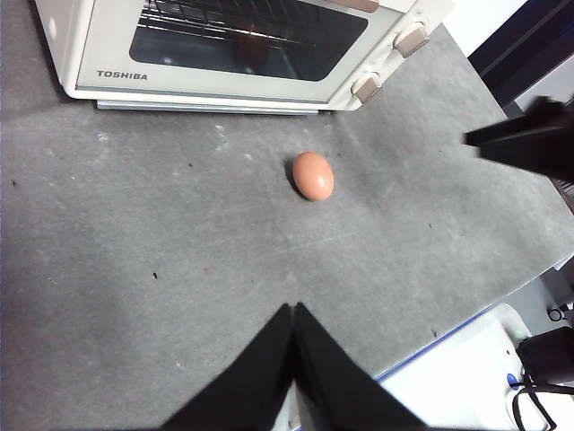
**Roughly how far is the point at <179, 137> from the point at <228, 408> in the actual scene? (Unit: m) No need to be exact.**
Roughly 0.38m

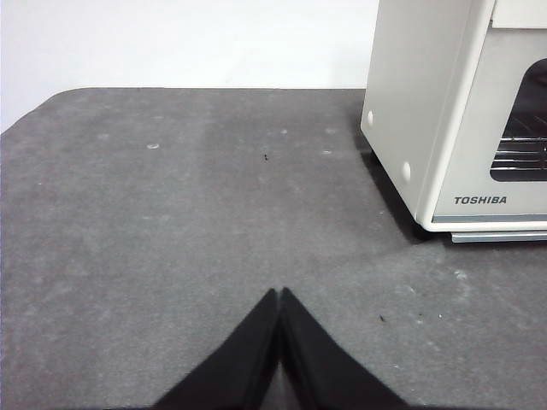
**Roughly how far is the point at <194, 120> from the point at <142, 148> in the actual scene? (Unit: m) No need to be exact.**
Roughly 0.11m

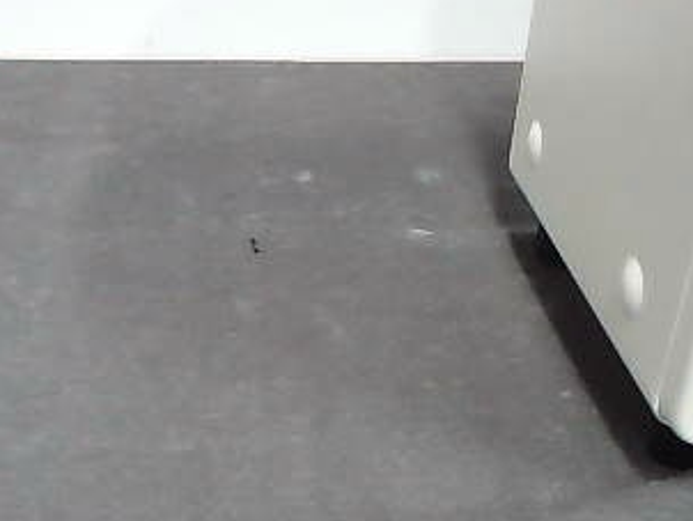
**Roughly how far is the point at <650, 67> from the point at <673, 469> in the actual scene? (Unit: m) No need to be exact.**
Roughly 0.13m

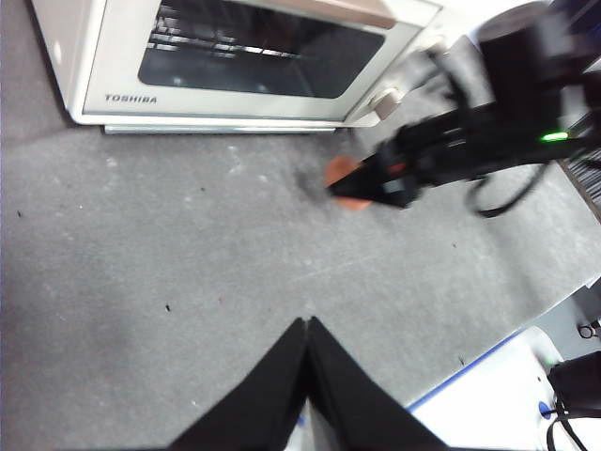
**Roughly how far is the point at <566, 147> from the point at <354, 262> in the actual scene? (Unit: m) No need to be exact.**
Roughly 0.22m

